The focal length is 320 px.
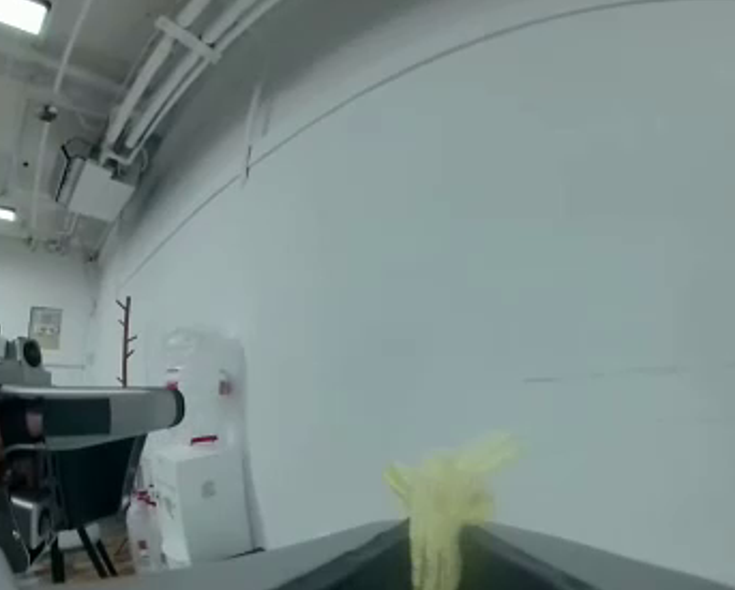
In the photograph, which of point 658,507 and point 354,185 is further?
point 354,185

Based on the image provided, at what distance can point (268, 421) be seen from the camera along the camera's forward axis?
113.3 cm

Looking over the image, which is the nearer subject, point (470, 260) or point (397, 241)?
point (470, 260)

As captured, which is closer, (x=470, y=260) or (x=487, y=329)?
(x=487, y=329)

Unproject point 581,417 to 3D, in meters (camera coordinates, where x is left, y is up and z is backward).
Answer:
(-0.423, -0.237, -0.518)

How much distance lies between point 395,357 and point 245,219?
1.056m

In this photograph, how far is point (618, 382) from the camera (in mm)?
489

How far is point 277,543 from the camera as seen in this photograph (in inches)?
39.79

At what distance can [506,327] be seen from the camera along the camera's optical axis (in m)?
0.668

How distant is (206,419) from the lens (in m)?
1.188

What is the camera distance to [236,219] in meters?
1.573

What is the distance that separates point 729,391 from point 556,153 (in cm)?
65.7

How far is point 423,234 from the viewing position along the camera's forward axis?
87.0cm

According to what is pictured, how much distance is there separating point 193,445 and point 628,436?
1391mm

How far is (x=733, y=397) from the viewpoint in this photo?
13.16 inches

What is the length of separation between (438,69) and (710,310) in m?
1.068

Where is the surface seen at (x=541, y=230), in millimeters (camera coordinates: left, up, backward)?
(-384, 159, -669)
